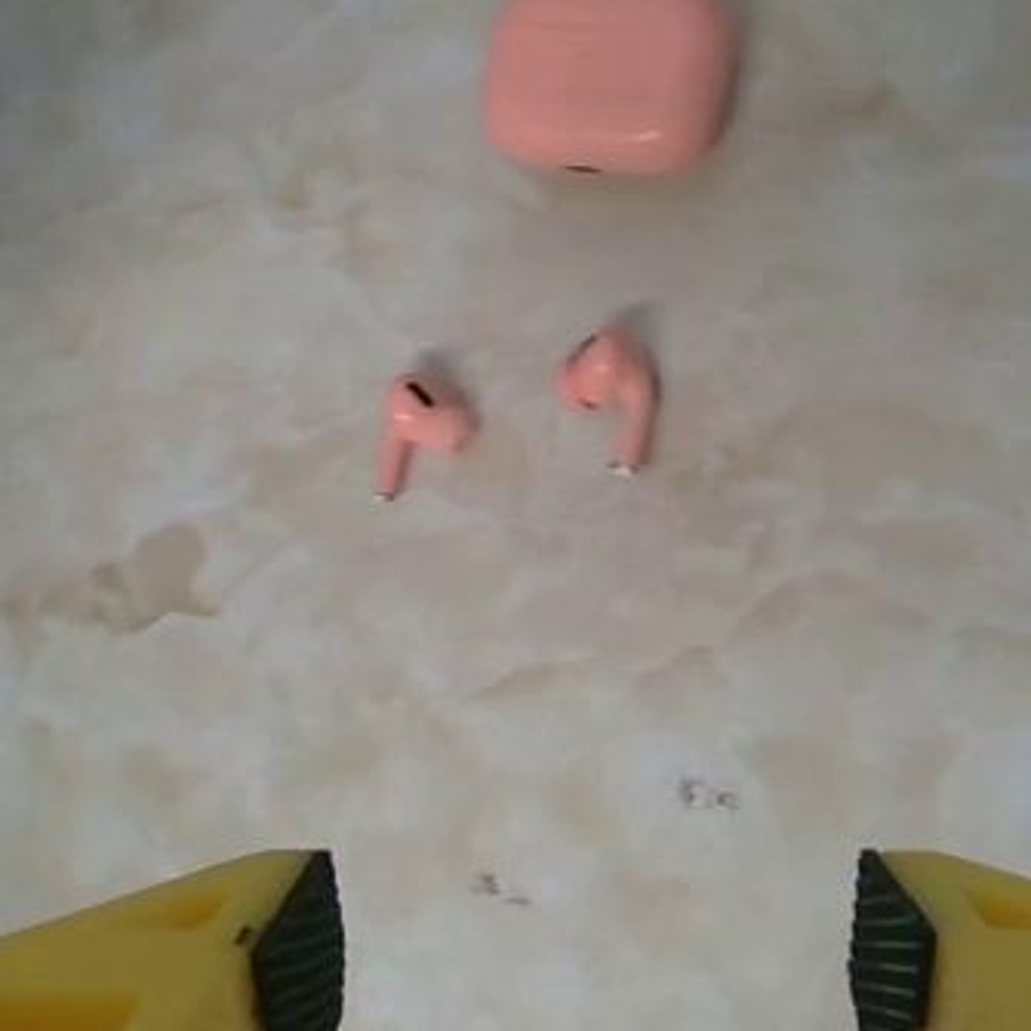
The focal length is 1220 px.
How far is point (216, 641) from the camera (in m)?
0.315
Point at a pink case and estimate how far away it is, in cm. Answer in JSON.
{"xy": [607, 69], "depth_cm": 27.0}
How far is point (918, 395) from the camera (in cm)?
25.2
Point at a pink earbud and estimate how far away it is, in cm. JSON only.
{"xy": [607, 370], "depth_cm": 26.7}
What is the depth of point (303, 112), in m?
0.330
